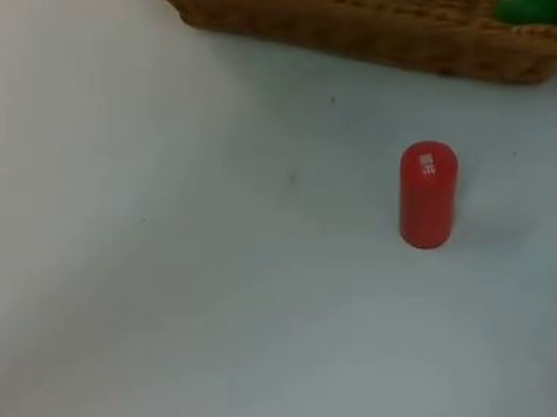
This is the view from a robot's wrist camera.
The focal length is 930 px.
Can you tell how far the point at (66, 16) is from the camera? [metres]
Around 0.635 m.
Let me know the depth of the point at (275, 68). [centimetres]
Around 59.3 cm.
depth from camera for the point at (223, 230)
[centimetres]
Around 53.1 cm.
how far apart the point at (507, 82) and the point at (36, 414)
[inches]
Around 12.9 in.
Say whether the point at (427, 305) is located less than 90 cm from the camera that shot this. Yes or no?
Yes.
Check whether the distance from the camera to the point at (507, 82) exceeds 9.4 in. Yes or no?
Yes.
